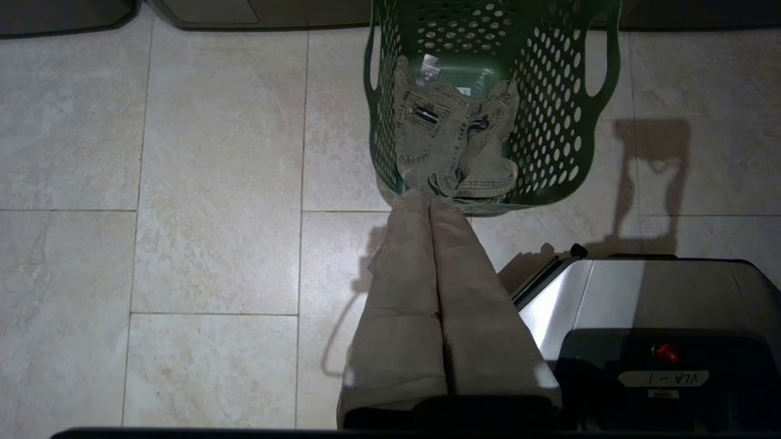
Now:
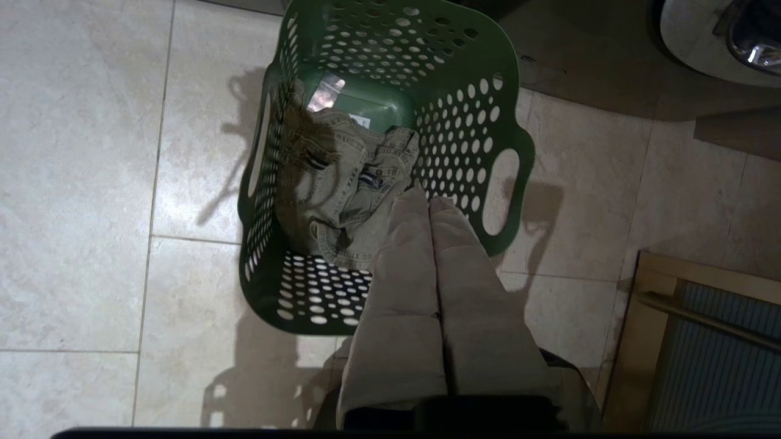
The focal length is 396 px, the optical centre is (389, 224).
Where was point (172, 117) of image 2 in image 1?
[311, 116]
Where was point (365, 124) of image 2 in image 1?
[466, 93]
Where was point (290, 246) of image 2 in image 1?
hidden
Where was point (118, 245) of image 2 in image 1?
[279, 222]
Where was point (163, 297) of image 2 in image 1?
[314, 264]
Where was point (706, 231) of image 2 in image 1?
out of view
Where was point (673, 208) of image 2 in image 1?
out of view
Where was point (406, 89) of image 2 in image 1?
[497, 51]
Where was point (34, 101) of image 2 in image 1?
[223, 122]
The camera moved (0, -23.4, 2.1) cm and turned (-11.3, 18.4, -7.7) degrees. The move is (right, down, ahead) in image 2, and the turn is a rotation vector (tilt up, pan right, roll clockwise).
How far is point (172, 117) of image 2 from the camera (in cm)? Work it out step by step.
Same point in image 1: (311, 116)
Lens distortion: small
With the camera's turn undone = (311, 116) rotated by (11.3, -18.4, 7.7) degrees = (176, -17)
Shift in y = -17 - 117 = -134 px
Pixels from centre = -17 - 224 = -241 px
Depth = (focal length * move down - pixels from centre * move ahead) / shift = (396 * (-23.4) - (-241) * 2.1) / (-134) = (-9266.4 - (-506.1)) / (-134) = -8760.3 / (-134) = 65.4 cm
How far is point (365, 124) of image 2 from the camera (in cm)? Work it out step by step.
Same point in image 1: (466, 93)
Lens distortion: small
With the camera's turn undone = (466, 93) rotated by (11.3, -18.4, 7.7) degrees = (362, 6)
Shift in y = 6 - 124 = -118 px
Pixels from centre = 6 - 224 = -218 px
Depth = (focal length * move down - pixels from centre * move ahead) / shift = (396 * (-23.4) - (-218) * 2.1) / (-118) = (-9266.4 - (-457.8)) / (-118) = -8808.6 / (-118) = 74.6 cm
